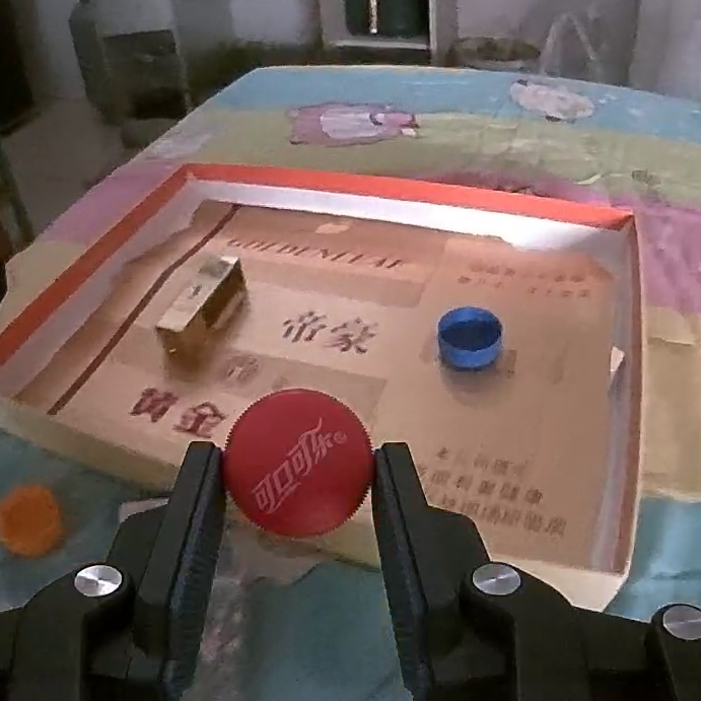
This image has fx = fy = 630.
(1) Which side, right or left, should the arm veer to avoid clipping the small gold box at (201, 309)?
Solution: right
(2) With left and right reversed by mistake, which of the red bottle cap at (297, 462) or the blue cap at (470, 337) would be picked as 'the one on the right'?
Solution: the red bottle cap
